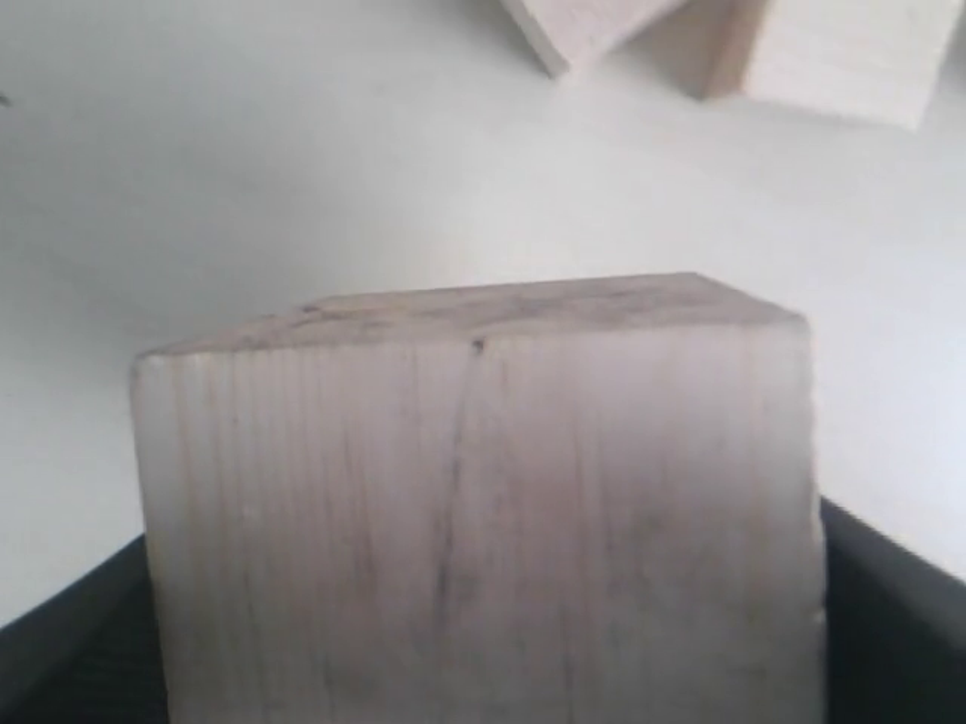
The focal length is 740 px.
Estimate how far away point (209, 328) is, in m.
0.228
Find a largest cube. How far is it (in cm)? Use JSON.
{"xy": [498, 504], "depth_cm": 7.0}
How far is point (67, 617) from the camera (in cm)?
7.2
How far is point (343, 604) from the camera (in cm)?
7.3
